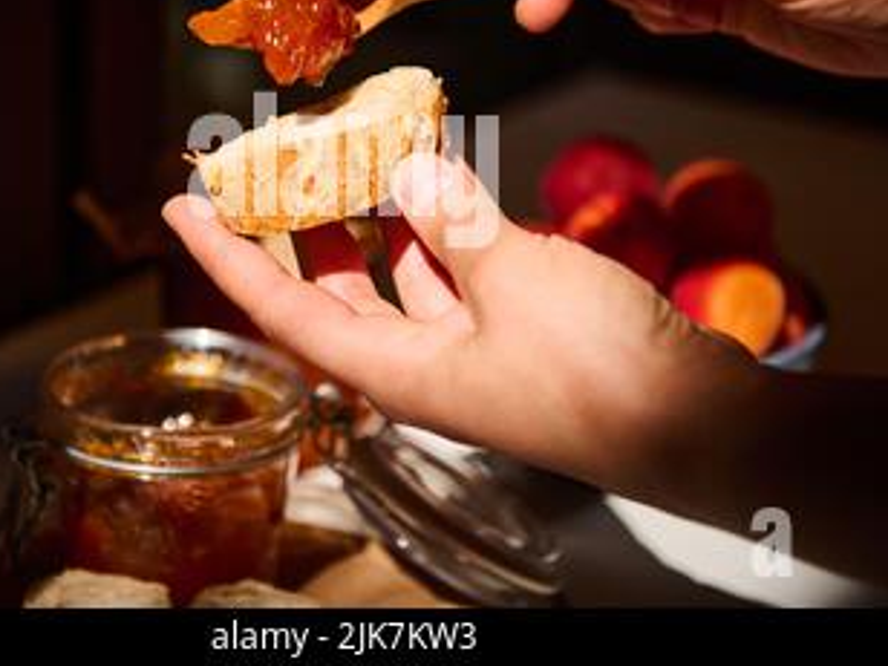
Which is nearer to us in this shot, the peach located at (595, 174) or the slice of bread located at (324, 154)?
slice of bread
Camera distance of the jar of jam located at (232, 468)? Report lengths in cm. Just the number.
81.1
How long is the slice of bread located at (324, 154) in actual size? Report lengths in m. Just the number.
0.082
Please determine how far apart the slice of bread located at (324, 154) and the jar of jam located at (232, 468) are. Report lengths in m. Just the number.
0.109
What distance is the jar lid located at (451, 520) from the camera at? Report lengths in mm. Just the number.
861
